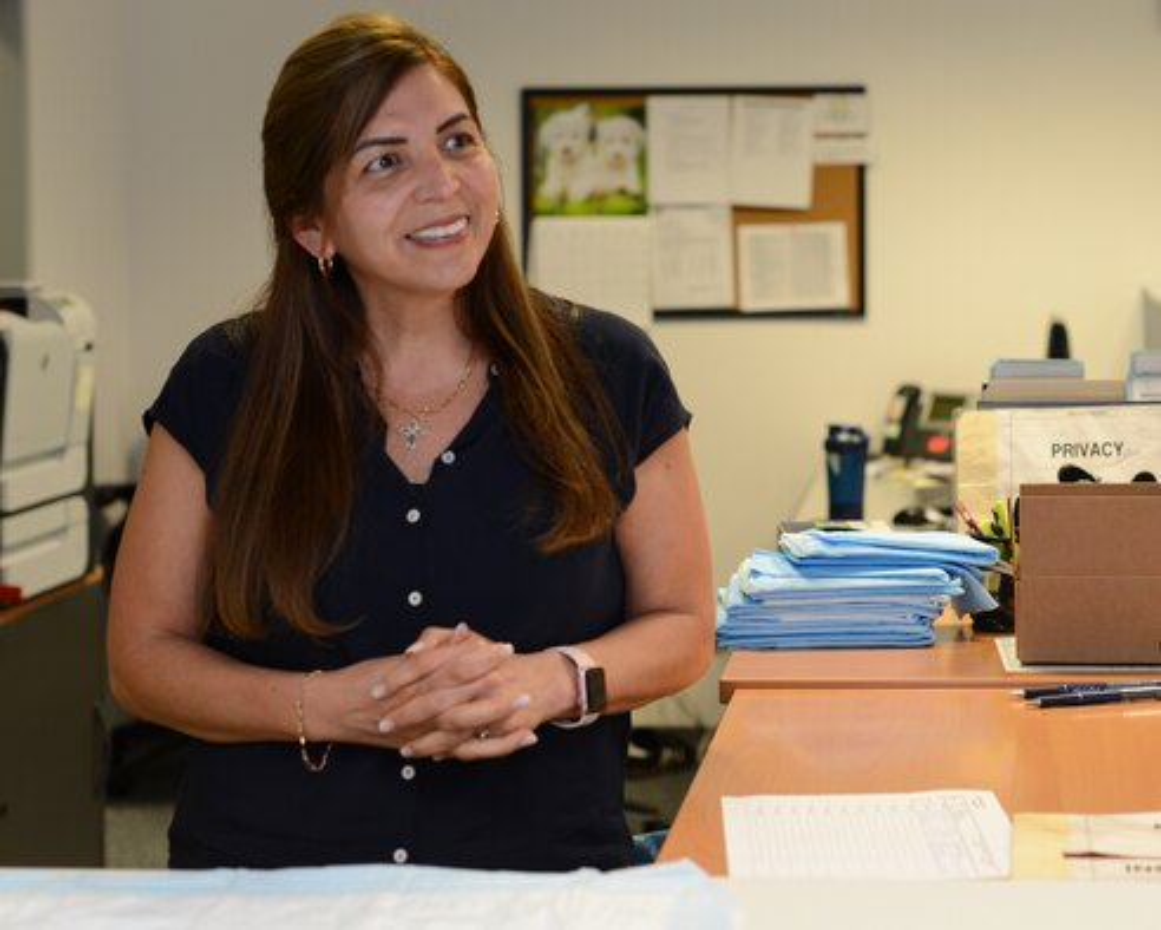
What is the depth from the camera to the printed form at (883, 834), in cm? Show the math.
Opposite edges: (723, 834), (1011, 834)
Physical size across the line of sight ~ 24.6 cm
Apparent size = 1011 - 723 = 288 px
Focal length ~ 2020 px
Depth = focal length * physical size / apparent size = 2020 * 24.6 / 288 = 172.5 cm
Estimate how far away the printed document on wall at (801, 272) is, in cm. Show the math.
Opposite edges: (737, 267), (849, 267)
Physical size across the line of sight ~ 31.8 cm
Apparent size = 849 - 737 = 112 px
Depth = focal length * physical size / apparent size = 2020 * 31.8 / 112 = 573.5 cm
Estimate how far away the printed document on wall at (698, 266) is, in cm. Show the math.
Opposite edges: (694, 206), (694, 311)
Physical size across the line of sight ~ 29.8 cm
Apparent size = 311 - 206 = 105 px
Depth = focal length * physical size / apparent size = 2020 * 29.8 / 105 = 573.3 cm
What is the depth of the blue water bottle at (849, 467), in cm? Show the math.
Opposite edges: (847, 425), (843, 522)
Physical size across the line of sight ~ 21.2 cm
Apparent size = sqrt((847 - 843)**2 + (522 - 425)**2) = 97 px
Depth = focal length * physical size / apparent size = 2020 * 21.2 / 97 = 441.5 cm
